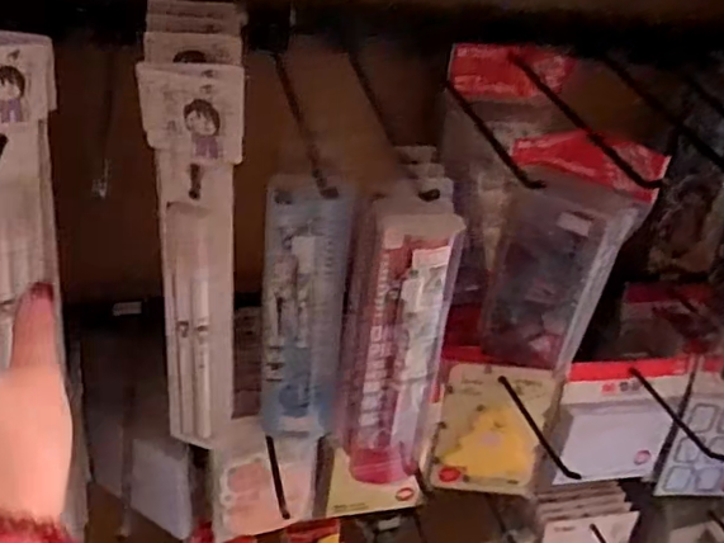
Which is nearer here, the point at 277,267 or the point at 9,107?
the point at 9,107

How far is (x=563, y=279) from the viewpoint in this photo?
1.689 ft

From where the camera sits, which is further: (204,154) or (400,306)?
(400,306)

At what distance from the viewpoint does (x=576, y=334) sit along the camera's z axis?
21.12 inches

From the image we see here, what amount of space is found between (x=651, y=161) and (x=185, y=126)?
271 mm

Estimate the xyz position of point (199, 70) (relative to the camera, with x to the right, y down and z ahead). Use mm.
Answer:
(-79, -98, 349)

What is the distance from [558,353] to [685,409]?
0.576 feet

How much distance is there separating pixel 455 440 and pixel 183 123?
14.21 inches

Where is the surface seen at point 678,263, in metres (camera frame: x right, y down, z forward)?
(0.307, -0.008, 0.694)

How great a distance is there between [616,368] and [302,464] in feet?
0.900

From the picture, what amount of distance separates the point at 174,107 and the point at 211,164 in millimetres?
32

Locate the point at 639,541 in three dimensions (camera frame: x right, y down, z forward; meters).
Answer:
(0.285, 0.276, 0.736)

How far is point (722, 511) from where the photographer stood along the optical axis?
0.710m

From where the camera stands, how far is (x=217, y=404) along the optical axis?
429 mm

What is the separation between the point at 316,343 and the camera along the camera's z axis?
0.454 metres

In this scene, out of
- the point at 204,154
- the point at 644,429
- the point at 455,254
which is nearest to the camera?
the point at 204,154

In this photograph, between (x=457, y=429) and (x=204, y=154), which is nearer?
(x=204, y=154)

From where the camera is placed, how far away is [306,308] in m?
0.433

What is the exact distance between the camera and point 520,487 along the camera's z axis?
2.014ft

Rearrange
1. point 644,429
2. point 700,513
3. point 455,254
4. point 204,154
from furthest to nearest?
point 700,513 → point 644,429 → point 455,254 → point 204,154

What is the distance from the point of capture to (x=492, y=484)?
611 mm

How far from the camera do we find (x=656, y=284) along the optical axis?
0.727m

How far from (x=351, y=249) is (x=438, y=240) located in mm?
59
